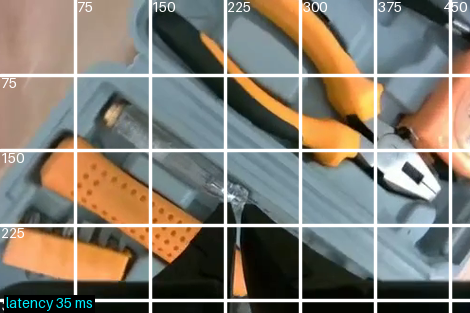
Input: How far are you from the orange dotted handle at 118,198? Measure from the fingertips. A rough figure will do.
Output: Approx. 6 cm.
